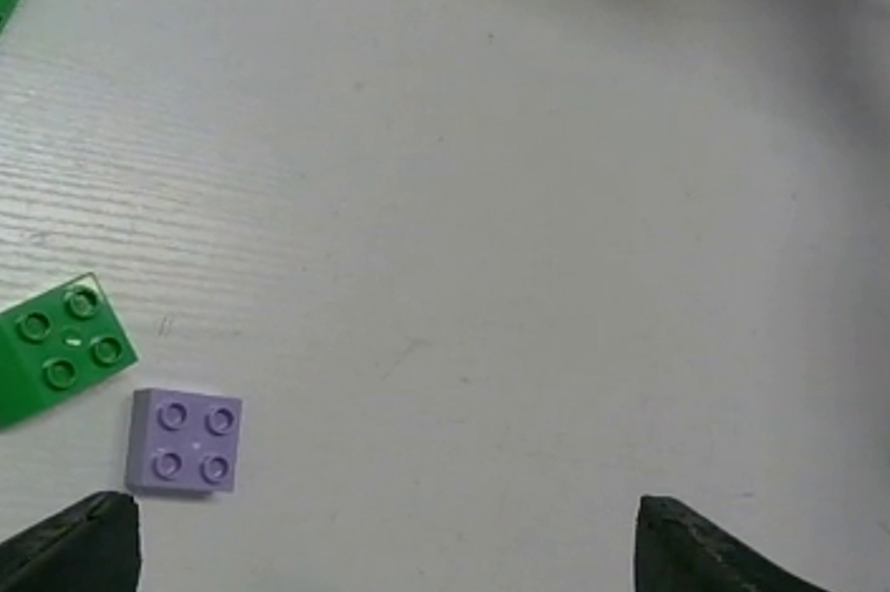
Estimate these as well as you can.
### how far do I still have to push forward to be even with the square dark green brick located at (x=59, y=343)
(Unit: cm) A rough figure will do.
12 centimeters.

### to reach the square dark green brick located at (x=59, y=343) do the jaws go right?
No.

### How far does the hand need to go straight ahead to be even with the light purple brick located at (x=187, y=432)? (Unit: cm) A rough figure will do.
11 centimeters.

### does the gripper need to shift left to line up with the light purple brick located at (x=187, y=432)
Yes.

